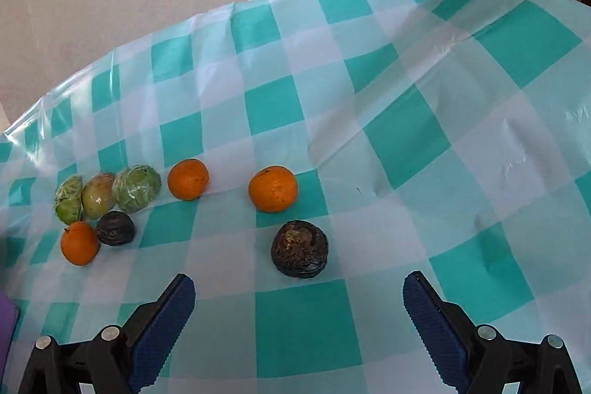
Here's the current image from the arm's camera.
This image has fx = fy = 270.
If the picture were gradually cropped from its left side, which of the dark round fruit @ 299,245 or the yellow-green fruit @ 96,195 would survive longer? the dark round fruit
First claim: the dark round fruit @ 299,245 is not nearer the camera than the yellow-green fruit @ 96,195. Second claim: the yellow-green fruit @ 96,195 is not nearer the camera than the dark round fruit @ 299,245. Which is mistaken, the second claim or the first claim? the first claim
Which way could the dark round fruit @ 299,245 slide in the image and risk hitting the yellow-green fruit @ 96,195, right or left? left
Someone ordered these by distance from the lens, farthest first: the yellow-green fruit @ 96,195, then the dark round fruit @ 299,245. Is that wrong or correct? correct
